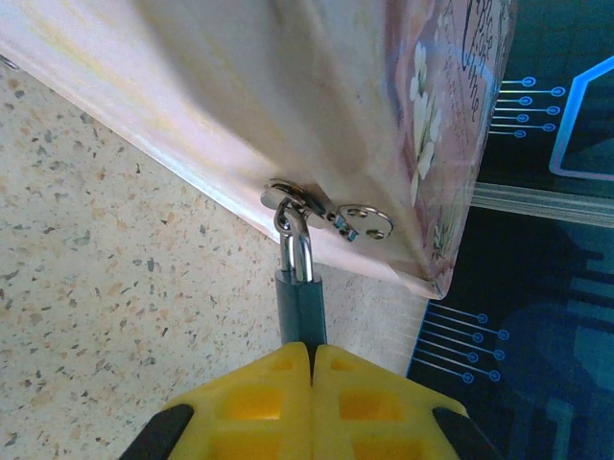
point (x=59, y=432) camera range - 0.115 m
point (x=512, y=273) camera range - 0.706 m
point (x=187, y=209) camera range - 0.143 m
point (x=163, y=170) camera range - 0.130 m
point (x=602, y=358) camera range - 0.596 m
